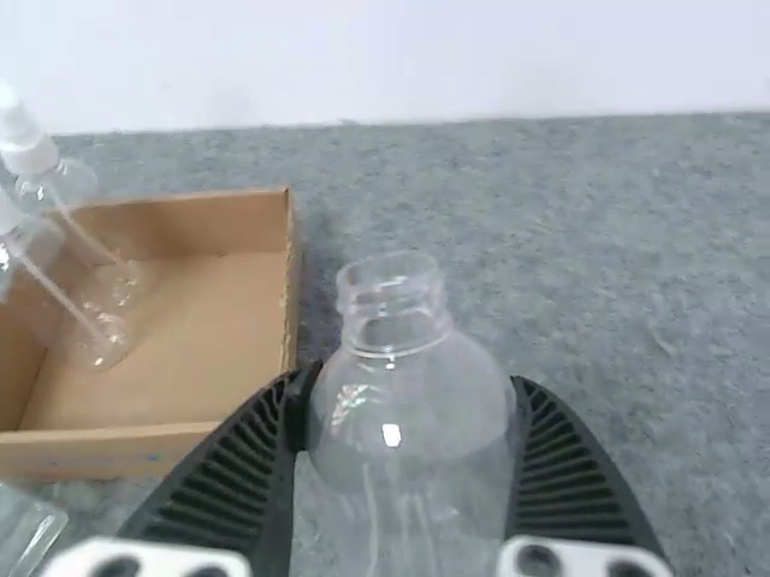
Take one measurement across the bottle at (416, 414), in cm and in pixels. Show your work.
Actual span ≈ 4.4 cm
Endpoints: (309, 414), (515, 414)
Span in the image = 515 - 309 = 206 px
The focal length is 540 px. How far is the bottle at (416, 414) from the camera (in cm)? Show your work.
Depth = focal length × actual span / span in the image = 540 × 4.4 / 206 = 11.5 cm
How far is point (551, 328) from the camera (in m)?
0.34
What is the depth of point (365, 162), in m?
0.45
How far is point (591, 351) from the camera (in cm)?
33.1
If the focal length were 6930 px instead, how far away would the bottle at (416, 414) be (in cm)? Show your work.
Depth = focal length × actual span / span in the image = 6930 × 4.4 / 206 = 148.0 cm
